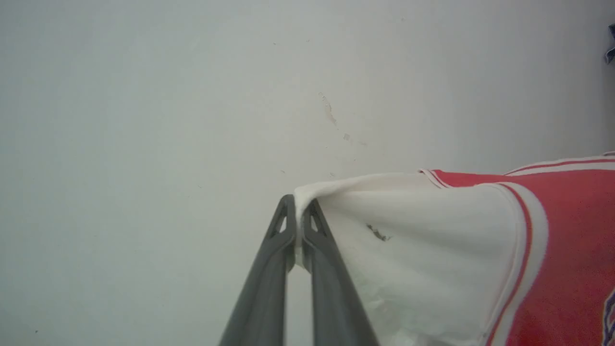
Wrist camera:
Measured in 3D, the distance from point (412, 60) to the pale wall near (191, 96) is 0.576 m.
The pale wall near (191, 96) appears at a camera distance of 0.555 m.
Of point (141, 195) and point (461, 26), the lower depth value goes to point (141, 195).
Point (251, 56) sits 0.577 m from the camera.
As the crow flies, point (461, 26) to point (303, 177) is 0.625 m.
